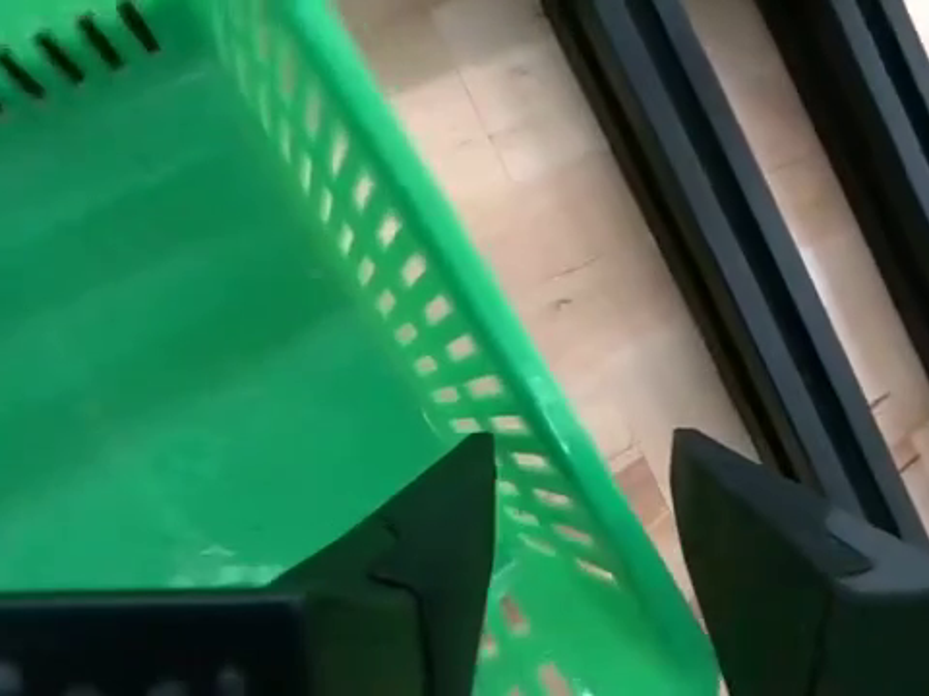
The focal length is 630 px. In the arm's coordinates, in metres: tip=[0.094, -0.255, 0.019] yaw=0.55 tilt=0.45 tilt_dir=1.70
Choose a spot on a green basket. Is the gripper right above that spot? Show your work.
Green basket: pixel (215, 337)
Going straight down, the gripper lands at: (588, 456)
Error right in the image ≈ -0.069 m
Error up in the image ≈ 0.022 m
Image right, in the arm's axes = (cos(yaw), sin(yaw)) = (cos(0.55), sin(0.55)) = (0.853, 0.523)
Image up, in the arm's axes = (-sin(yaw), cos(yaw)) = (-0.523, 0.853)
Move = error right × image right + error up × image up = -0.069 × (0.853, 0.523) + 0.022 × (-0.523, 0.853) = (-0.070, -0.017) m
New position = tip + move = (0.094, -0.255) + (-0.070, -0.017) = (0.024, -0.272) m
Distance to move = √((-0.070)² + (-0.017)²) = 0.072 m
Lined up (within 0.02 m)? 0.072 ≥ 0.02, so no
